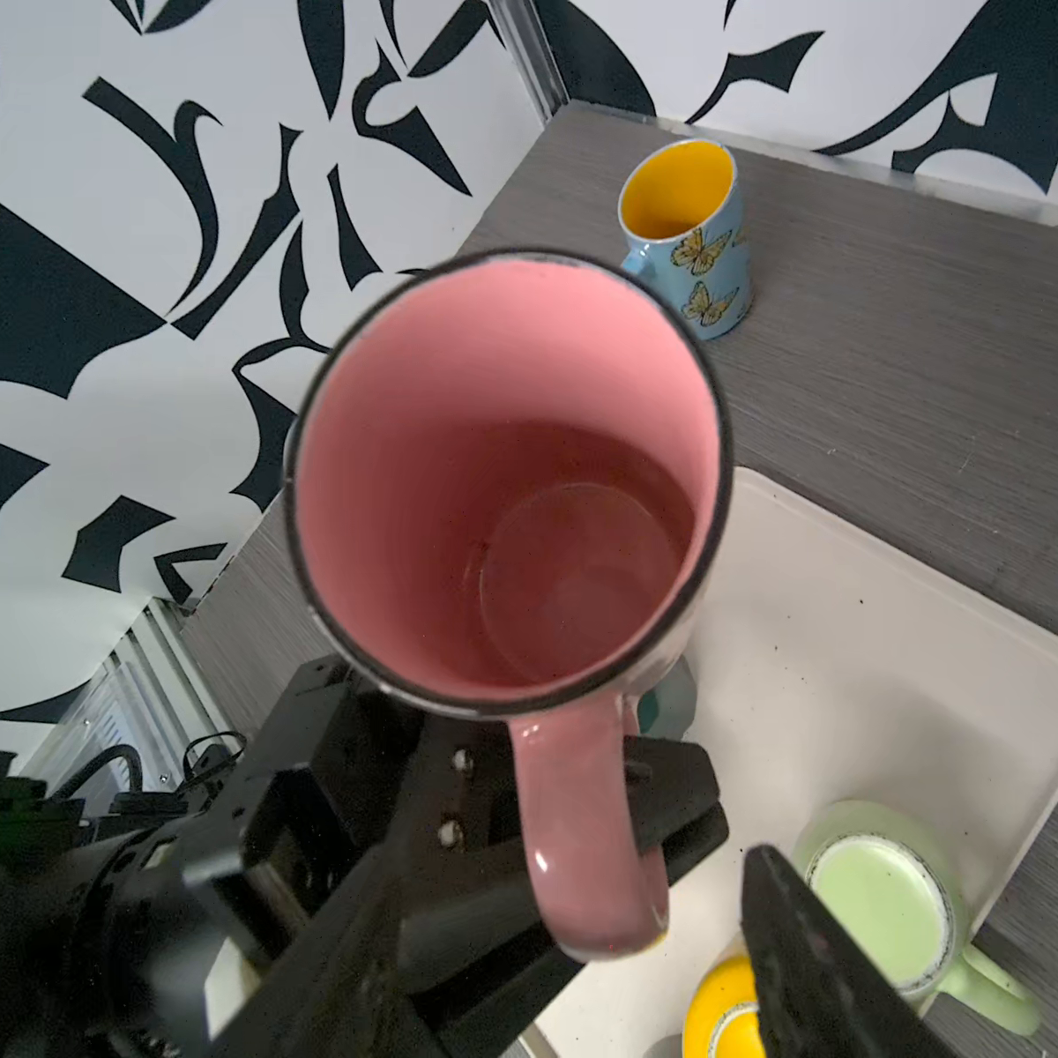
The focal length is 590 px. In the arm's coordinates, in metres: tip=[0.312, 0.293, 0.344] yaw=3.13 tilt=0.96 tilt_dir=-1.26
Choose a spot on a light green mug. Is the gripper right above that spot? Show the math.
Light green mug: at (870, 861)
Spot straight below the gripper: (572, 872)
Offset right in the image ≈ 0.047 m
Offset up in the image ≈ -0.008 m
Image right, in the arm's axes = (cos(yaw), sin(yaw)) = (cos(3.13), sin(3.13)) = (-1.000, 0.012)
Image up, in the arm's axes = (-sin(yaw), cos(yaw)) = (-0.012, -1.000)
Move = offset right × image right + offset up × image up = 0.047 × (-1.000, 0.012) + (-0.008) × (-0.012, -1.000) = (-0.047, 0.009) m
Target = tip + move = (0.312, 0.293) + (-0.047, 0.009) = (0.265, 0.302) m
Distance to move = √((-0.047)² + 0.009²) = 0.048 m
Lined up (within 0.02 m)? 0.048 ≥ 0.02, so no
